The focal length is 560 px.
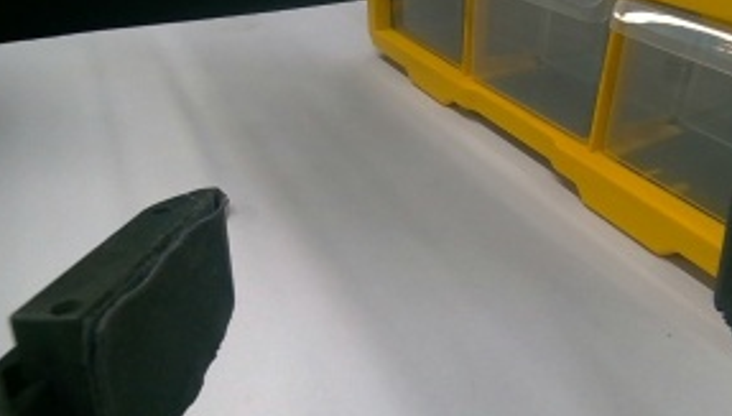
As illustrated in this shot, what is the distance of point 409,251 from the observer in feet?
0.868

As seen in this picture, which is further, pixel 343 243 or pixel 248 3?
pixel 248 3

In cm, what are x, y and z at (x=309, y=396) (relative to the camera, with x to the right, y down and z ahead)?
(-1.9, 6.6, 20.2)

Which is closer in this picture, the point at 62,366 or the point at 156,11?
the point at 62,366

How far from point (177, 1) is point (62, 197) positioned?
494mm

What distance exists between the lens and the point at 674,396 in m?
0.190

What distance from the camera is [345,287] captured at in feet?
0.809

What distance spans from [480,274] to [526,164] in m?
0.102

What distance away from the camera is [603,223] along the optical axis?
27.3 cm

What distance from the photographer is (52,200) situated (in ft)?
1.034

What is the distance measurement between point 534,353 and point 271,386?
0.322ft

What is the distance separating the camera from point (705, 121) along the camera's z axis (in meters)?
0.219

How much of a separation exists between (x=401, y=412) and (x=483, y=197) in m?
0.138

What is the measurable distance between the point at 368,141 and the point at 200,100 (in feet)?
0.462

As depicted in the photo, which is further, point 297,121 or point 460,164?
point 297,121

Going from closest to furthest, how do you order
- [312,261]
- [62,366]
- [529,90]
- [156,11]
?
1. [62,366]
2. [312,261]
3. [529,90]
4. [156,11]

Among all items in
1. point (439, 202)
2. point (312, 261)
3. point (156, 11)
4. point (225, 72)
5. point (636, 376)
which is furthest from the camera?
point (156, 11)

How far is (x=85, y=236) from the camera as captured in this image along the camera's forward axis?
286 mm

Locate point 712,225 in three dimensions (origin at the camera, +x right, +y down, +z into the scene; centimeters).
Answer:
(15.1, 0.8, 22.7)

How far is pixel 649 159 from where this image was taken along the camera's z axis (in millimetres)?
253

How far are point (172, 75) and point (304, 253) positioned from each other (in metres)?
0.262

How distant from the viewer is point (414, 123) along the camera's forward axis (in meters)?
0.373

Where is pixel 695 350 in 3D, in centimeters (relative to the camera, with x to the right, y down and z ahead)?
(12.7, 5.6, 20.5)
